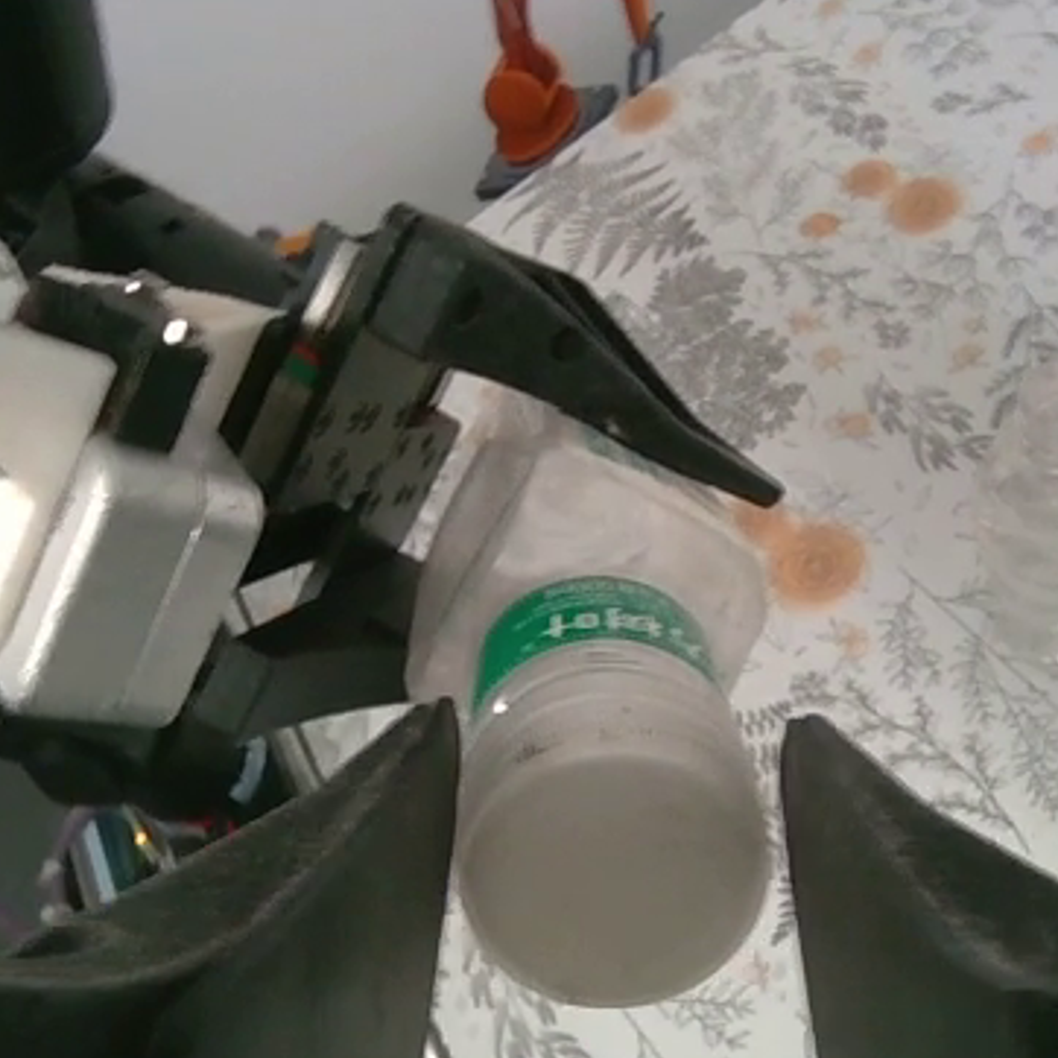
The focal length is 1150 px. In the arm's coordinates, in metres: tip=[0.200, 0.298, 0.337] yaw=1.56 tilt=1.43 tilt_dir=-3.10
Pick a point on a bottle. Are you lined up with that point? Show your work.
Bottle: pixel (588, 588)
Going straight down, the gripper lands at: (617, 730)
Error right in the image ≈ -0.011 m
Error up in the image ≈ 0.033 m
Image right, in the arm's axes = (cos(yaw), sin(yaw)) = (cos(1.56), sin(1.56)) = (0.011, 1.000)
Image up, in the arm's axes = (-sin(yaw), cos(yaw)) = (-1.000, 0.011)
Move = error right × image right + error up × image up = -0.011 × (0.011, 1.000) + 0.033 × (-1.000, 0.011) = (-0.033, -0.011) m
New position = tip + move = (0.200, 0.298) + (-0.033, -0.011) = (0.167, 0.287) m
Distance to move = √((-0.033)² + (-0.011)²) = 0.035 m
Lined up (within 0.02 m)? 0.035 ≥ 0.02, so no
